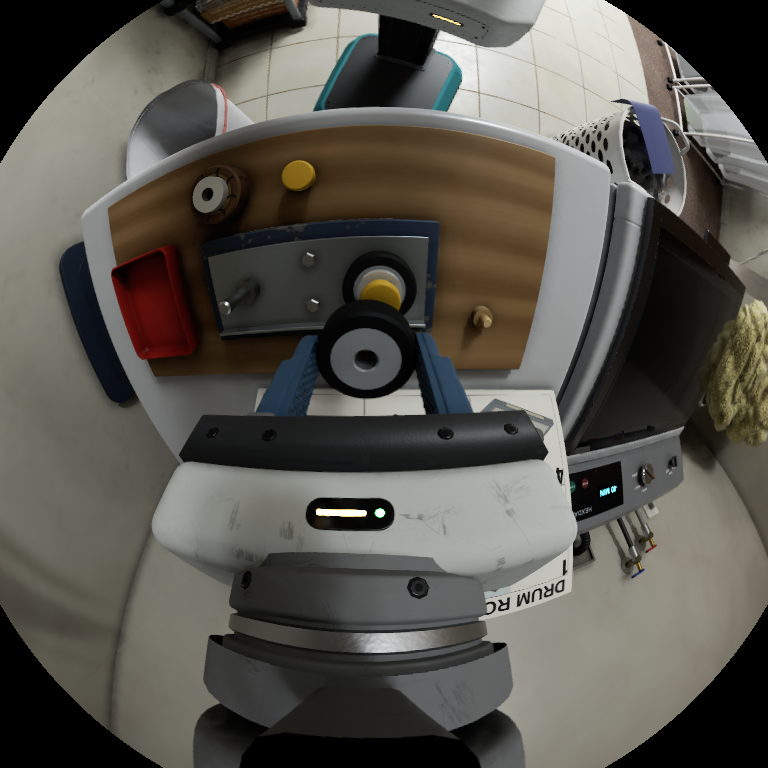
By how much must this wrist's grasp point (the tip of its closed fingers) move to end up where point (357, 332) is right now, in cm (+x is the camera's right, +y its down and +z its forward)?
(-0.3, -0.5, -2.3)

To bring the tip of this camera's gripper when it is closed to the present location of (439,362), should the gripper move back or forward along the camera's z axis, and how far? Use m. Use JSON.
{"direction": "back", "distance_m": 0.035}

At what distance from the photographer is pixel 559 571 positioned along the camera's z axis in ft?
0.77

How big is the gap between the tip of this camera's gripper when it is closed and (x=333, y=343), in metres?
0.03

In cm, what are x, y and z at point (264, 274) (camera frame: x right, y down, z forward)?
(-11.1, -10.2, 21.6)

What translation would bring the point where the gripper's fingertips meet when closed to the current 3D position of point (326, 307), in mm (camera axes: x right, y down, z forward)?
(-43, -50, 78)

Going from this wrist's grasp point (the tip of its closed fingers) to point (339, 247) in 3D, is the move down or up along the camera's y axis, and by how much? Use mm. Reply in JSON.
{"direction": "up", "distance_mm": 95}

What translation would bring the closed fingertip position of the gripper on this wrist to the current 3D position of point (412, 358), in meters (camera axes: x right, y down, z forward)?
(0.027, 0.008, -0.013)

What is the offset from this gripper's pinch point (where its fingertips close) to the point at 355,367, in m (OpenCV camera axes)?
(-0.006, 0.013, -0.011)

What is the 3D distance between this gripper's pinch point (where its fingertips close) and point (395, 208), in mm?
143

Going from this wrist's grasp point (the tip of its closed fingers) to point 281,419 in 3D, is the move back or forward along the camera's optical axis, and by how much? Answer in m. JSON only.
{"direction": "back", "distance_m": 0.085}

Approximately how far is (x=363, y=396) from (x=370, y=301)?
5.7cm

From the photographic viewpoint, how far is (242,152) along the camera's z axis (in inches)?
6.16

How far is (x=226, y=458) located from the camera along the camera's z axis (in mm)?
63

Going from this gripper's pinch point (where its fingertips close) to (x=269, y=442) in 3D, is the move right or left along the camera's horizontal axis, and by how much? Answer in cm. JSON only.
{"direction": "left", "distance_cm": 2.2}

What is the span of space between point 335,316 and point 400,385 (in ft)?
0.18

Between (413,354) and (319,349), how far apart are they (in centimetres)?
5.2

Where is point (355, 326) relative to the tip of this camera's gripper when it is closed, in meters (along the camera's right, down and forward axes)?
(-0.004, -0.008, -0.026)

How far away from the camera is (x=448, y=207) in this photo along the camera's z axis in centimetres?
20.2

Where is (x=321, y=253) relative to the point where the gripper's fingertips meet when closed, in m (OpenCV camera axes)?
(-0.044, -0.092, 0.047)
